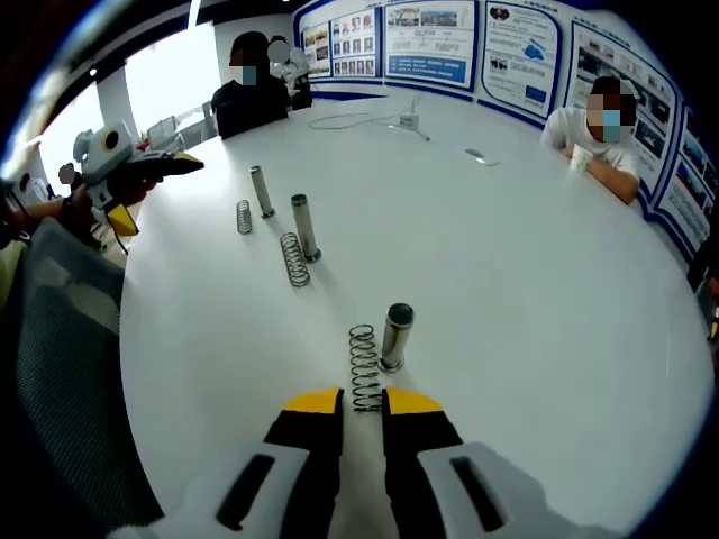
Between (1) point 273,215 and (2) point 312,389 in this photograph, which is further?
(1) point 273,215

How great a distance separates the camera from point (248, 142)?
1.485 feet

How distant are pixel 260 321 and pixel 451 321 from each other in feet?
0.439

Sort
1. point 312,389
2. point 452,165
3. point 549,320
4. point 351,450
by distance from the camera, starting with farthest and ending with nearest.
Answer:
point 452,165 → point 549,320 → point 312,389 → point 351,450

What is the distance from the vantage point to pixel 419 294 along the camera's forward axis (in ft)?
0.554

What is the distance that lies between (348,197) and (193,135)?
6.915 feet

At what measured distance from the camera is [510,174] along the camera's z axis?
0.323 m

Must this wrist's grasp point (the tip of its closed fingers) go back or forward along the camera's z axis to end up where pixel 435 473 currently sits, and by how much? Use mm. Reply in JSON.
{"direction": "back", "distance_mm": 82}

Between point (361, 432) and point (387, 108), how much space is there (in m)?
0.850

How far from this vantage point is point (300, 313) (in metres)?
0.160

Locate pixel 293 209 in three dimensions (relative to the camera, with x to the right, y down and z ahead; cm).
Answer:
(-4.8, -4.6, 15.3)

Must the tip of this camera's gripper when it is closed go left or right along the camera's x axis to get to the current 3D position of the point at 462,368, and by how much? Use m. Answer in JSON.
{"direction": "right", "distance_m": 0.058}

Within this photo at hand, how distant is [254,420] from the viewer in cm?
11.1

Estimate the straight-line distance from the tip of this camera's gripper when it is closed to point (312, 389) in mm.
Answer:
34

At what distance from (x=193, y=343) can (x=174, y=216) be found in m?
0.237

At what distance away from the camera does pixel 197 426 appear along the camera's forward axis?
0.102 m

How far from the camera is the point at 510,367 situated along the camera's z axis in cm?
12.9

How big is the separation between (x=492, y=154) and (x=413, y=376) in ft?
1.522

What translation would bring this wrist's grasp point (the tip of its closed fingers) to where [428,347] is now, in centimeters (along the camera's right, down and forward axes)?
(3.7, -1.7, 1.7)

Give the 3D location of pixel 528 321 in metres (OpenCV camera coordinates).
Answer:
(0.128, 0.035, 0.150)

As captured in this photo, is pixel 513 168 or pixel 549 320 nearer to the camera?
pixel 549 320

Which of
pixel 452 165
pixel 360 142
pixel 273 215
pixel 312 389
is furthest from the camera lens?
pixel 360 142

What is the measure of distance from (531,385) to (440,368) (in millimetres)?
70

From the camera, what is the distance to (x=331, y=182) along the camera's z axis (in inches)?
11.02

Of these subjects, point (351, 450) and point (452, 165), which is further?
point (452, 165)

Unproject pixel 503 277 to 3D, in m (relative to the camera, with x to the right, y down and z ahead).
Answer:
(0.120, 0.001, 0.178)

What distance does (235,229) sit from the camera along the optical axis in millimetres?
226
